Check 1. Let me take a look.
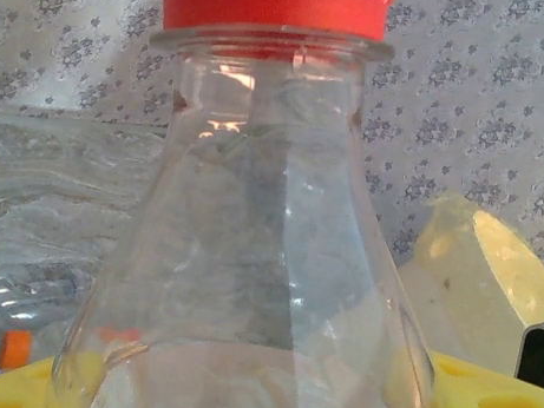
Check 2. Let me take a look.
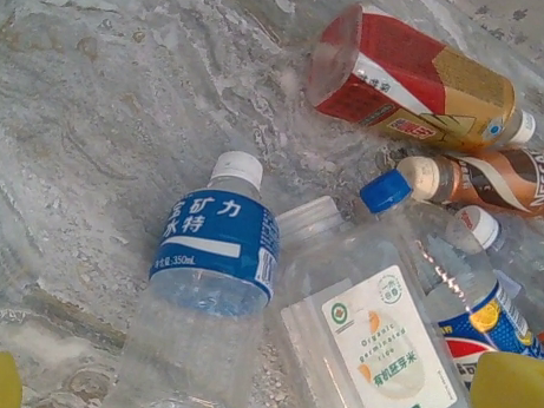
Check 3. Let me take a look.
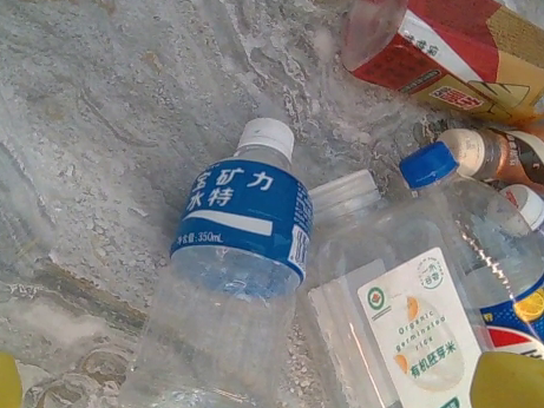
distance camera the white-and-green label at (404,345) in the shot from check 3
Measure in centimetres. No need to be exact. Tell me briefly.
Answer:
Maybe 24 centimetres.
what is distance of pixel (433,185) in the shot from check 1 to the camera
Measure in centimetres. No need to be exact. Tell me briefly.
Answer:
About 72 centimetres from the camera.
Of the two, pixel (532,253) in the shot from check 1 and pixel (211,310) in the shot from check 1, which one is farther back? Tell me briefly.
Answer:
Pixel (532,253) in the shot from check 1, I'd say.
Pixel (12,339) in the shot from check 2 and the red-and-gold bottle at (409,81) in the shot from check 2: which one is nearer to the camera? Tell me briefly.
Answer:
That would be pixel (12,339) in the shot from check 2.
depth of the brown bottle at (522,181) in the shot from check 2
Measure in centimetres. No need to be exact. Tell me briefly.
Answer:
Roughly 35 centimetres.
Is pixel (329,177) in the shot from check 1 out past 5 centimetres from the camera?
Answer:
yes
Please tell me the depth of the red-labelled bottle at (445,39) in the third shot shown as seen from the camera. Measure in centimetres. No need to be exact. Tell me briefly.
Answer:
Around 27 centimetres.
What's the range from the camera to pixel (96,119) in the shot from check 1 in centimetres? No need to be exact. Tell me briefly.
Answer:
Pixel (96,119) in the shot from check 1 sits about 65 centimetres away.
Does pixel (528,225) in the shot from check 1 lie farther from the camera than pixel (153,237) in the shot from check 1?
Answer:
yes
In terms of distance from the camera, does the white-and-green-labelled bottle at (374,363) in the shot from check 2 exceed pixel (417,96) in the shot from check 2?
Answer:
no
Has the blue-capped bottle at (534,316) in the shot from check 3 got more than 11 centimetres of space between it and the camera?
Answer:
yes
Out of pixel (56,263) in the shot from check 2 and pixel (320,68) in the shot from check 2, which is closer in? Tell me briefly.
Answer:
Pixel (56,263) in the shot from check 2 is closest.
